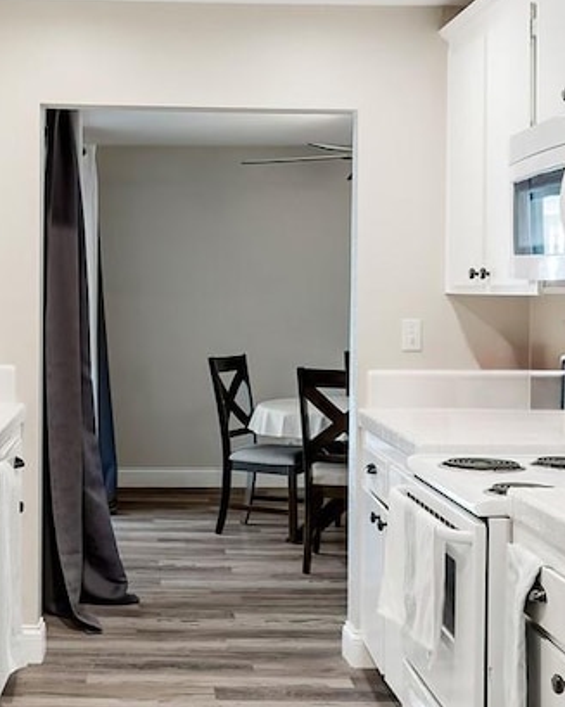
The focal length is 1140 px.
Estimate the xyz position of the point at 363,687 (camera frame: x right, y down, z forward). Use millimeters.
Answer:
(281, 1165, 4081)

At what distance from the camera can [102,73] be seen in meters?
4.15

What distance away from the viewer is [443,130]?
14.2 feet

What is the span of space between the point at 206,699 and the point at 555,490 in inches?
69.4

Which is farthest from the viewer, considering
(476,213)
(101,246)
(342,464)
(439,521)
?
(101,246)

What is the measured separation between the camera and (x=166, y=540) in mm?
6312

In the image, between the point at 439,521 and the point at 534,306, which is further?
the point at 534,306

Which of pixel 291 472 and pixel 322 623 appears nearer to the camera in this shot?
pixel 322 623

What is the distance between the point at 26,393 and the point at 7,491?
2.74 feet

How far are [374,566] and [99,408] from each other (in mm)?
3542

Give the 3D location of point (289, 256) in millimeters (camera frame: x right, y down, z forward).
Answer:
(47, -679, 7963)

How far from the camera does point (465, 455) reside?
11.2ft

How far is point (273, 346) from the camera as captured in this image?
7.97 m

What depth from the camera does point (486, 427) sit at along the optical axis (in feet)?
12.7

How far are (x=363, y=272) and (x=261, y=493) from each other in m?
3.44

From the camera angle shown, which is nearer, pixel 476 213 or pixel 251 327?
pixel 476 213

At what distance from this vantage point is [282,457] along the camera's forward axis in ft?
20.7

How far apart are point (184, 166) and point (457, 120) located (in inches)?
154

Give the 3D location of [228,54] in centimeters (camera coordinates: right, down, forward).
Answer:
(-20, -112, 421)

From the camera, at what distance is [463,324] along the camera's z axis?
4.37 m

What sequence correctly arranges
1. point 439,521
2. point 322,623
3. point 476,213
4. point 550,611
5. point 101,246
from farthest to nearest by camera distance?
1. point 101,246
2. point 322,623
3. point 476,213
4. point 439,521
5. point 550,611

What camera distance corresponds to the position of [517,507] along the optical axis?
8.49 ft

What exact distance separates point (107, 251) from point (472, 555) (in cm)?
555
